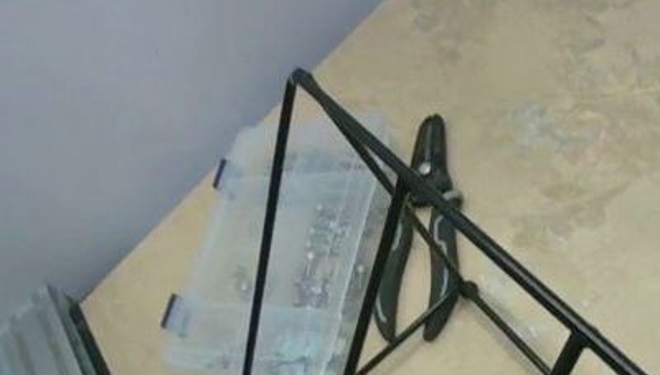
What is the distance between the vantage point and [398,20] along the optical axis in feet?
2.068

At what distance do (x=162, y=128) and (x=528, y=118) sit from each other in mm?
322

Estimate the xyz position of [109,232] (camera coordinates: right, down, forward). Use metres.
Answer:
(-0.205, 0.042, 0.670)

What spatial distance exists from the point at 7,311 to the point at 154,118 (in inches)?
8.96

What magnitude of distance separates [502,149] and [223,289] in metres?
0.221

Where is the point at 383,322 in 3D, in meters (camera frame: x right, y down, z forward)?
(0.035, 0.089, 0.463)

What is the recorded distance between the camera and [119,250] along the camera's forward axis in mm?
685

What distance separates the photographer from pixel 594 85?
48.8cm

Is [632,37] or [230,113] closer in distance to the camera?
[632,37]

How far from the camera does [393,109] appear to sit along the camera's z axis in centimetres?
57.3

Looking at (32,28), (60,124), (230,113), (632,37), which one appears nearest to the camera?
(632,37)

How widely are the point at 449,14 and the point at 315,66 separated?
147 millimetres

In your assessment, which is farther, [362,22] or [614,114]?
[362,22]

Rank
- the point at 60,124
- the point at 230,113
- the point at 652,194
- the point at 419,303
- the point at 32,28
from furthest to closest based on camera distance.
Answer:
the point at 230,113
the point at 60,124
the point at 32,28
the point at 419,303
the point at 652,194

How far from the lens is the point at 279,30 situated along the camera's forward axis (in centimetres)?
65.8

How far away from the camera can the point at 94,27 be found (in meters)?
0.577

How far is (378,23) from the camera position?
64.1 cm

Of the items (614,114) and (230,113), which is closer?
(614,114)

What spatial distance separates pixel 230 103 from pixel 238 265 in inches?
7.69

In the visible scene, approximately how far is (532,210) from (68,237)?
0.417 metres

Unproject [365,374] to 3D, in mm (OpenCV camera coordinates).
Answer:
(23, 120, 451)

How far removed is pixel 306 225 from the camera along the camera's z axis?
20.55 inches

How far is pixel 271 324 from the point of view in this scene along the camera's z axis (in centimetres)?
47.7
